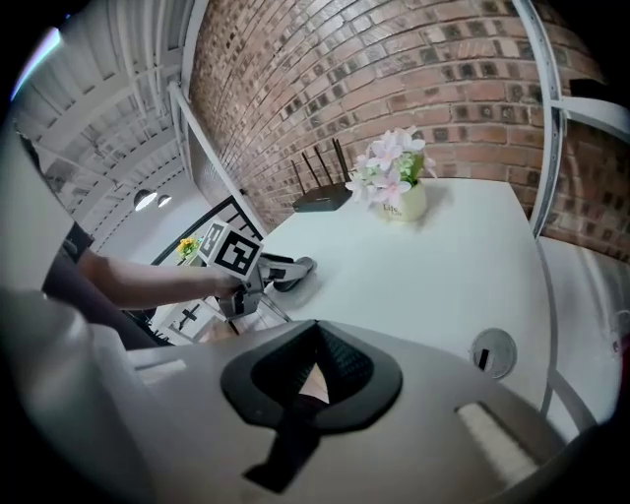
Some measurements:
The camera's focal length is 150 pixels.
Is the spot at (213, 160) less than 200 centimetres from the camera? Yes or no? Yes.
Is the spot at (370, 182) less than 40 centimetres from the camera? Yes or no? Yes.
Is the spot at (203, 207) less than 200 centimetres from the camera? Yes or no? No.
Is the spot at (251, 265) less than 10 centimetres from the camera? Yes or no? No.
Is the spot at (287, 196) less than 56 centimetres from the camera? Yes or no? No.
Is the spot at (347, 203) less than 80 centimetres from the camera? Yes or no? Yes.
